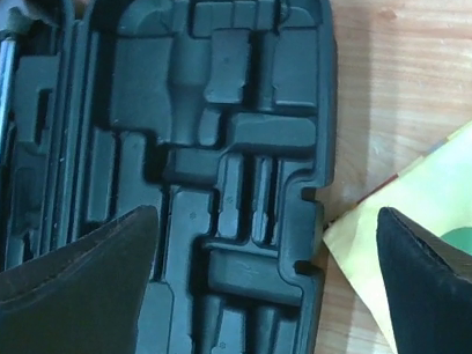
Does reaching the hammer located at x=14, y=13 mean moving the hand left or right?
Going by the photo, left.
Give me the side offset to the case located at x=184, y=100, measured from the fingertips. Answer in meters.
0.049m to the left, more or less.
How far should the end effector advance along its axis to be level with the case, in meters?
Roughly 0.104m.
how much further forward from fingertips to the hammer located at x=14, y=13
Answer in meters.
Still 0.161m.
